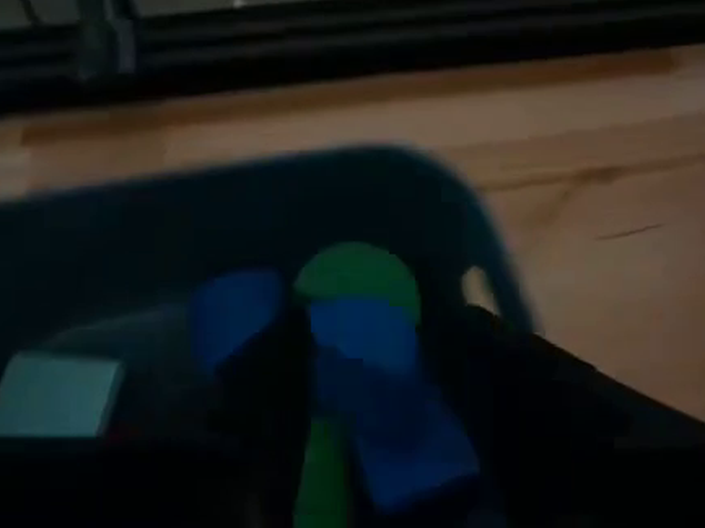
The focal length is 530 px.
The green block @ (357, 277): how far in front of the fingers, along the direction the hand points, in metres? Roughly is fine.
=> 0.04 metres
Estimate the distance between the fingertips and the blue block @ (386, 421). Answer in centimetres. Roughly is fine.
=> 4 centimetres
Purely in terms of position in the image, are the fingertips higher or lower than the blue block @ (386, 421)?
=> higher
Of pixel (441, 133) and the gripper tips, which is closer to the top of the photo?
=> pixel (441, 133)
